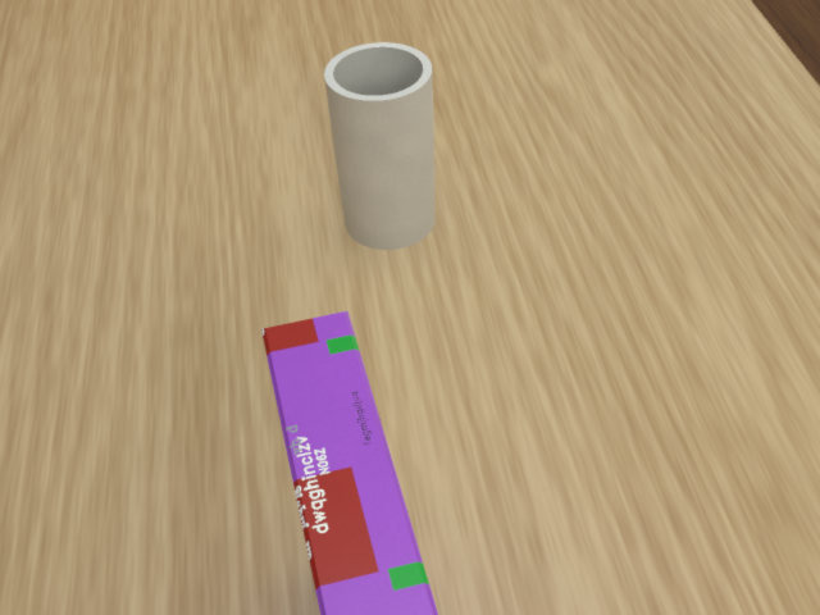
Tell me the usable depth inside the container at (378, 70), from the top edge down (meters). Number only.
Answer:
0.05
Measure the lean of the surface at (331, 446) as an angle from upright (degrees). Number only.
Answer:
90
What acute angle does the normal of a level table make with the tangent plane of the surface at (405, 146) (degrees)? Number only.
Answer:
1
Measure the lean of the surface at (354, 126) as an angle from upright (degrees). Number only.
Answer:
0
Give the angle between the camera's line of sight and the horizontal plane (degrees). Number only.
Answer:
44
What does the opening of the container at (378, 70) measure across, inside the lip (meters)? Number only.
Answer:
0.03
